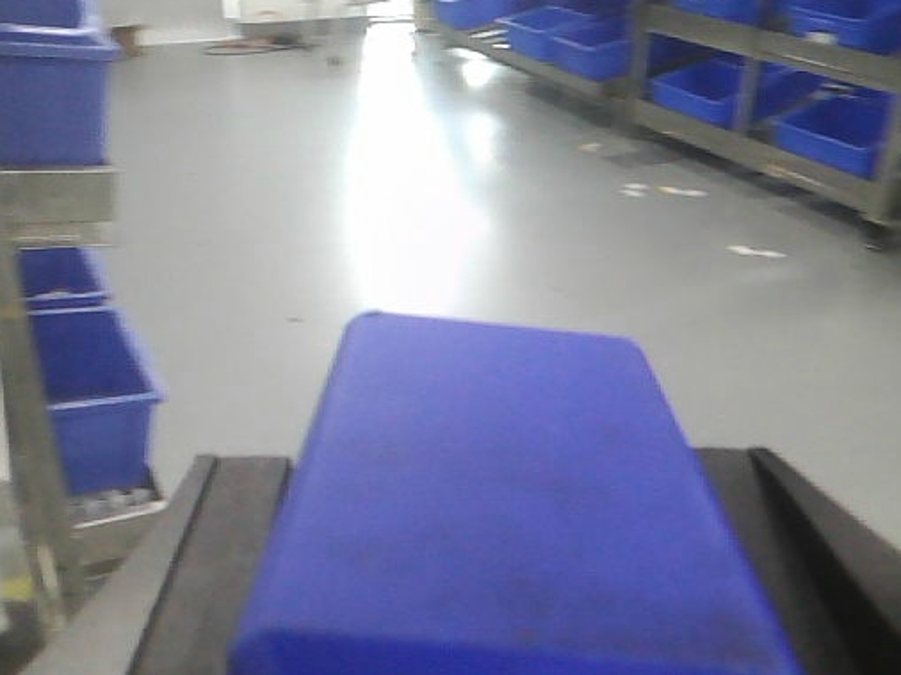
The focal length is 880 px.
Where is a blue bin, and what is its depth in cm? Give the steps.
Location: (81, 382)
Opposite edges: (86, 310), (121, 487)
Span in the image = sqrt((121 - 86)**2 + (487 - 310)**2) = 180 px
Physical span ~ 30.4 cm
Distance = focal length * physical span / span in the image = 880 * 30.4 / 180 = 148.6 cm
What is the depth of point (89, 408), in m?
1.250
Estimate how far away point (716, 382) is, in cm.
211.9
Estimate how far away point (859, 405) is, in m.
2.034
